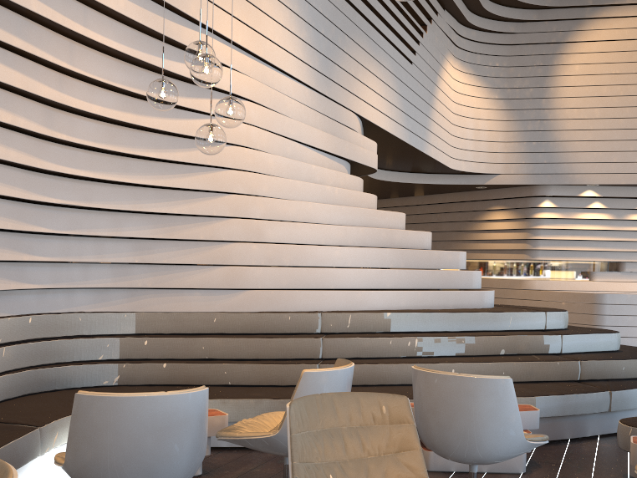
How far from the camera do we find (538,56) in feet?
42.0

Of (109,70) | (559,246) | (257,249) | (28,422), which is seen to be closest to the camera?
(28,422)

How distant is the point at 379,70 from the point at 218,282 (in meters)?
4.09

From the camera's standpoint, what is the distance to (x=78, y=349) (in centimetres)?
503

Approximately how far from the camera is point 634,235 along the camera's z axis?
13.3m

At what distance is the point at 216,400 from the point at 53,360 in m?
1.15

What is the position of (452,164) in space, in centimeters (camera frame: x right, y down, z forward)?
(217, -120, 1224)

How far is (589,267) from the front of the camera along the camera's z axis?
13.8 m

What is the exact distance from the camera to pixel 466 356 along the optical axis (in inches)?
240

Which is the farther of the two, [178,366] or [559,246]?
[559,246]

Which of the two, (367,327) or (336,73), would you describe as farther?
(336,73)

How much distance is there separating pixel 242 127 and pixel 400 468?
335 cm

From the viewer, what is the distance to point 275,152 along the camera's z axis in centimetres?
606

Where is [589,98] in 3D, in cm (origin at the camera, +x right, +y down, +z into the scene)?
(445, -230, 1264)

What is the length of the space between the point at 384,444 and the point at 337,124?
489 centimetres

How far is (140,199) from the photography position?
5.08m

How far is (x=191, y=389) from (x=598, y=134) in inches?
439

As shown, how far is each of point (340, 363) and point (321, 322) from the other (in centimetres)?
169

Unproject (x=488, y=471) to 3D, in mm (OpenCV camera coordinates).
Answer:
(1063, 1456, 4600)

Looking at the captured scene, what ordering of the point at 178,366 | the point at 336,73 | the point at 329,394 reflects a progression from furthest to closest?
the point at 336,73 → the point at 178,366 → the point at 329,394

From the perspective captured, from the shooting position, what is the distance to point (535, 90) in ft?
41.9

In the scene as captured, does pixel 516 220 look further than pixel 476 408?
Yes

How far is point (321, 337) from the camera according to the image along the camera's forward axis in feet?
18.4
